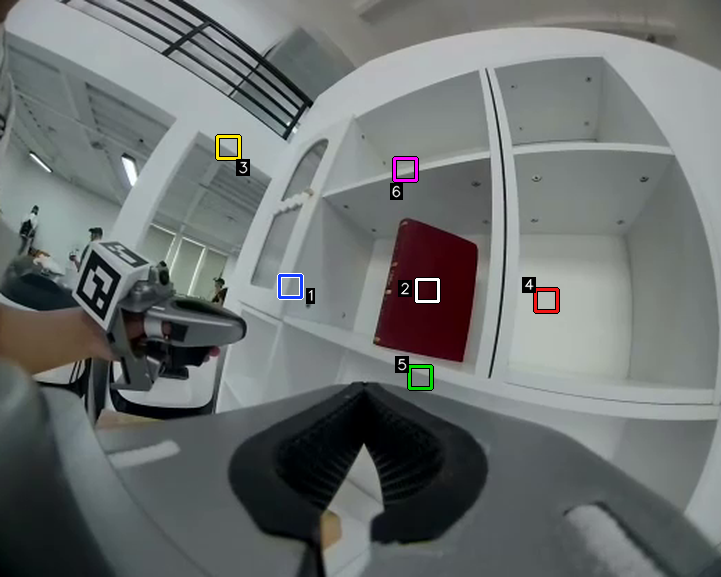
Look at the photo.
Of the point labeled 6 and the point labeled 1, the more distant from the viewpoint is the point labeled 1.
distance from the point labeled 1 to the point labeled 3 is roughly 1743 millimeters
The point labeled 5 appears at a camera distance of 458 millimeters.
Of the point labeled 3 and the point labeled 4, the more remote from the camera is the point labeled 3.
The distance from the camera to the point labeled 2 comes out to 344 millimeters.
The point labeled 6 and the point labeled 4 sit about 382 millimeters from each other.
